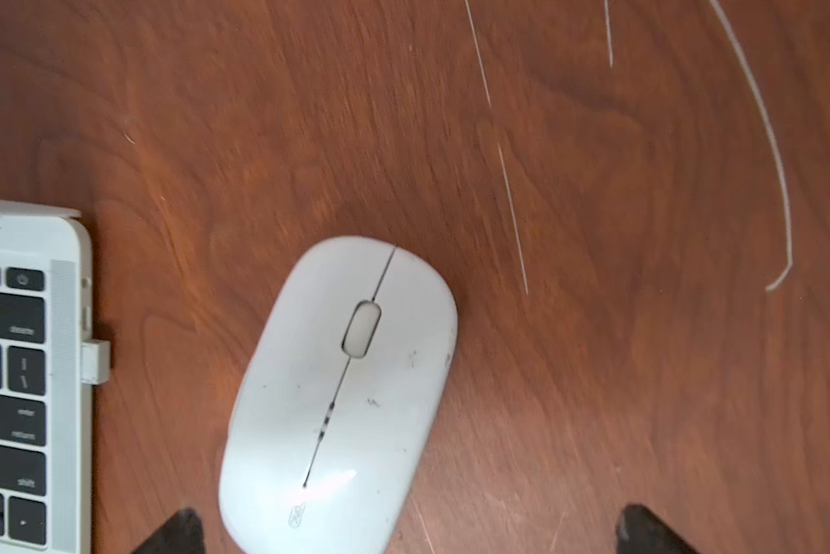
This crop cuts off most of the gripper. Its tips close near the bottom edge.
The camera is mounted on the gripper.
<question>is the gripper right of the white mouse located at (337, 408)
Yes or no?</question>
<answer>yes</answer>
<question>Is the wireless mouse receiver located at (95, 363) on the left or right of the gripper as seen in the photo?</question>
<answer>left</answer>
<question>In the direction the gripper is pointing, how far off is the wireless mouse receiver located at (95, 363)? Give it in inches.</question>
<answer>approximately 3 inches</answer>
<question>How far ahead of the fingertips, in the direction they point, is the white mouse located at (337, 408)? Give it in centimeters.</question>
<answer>approximately 4 centimeters</answer>
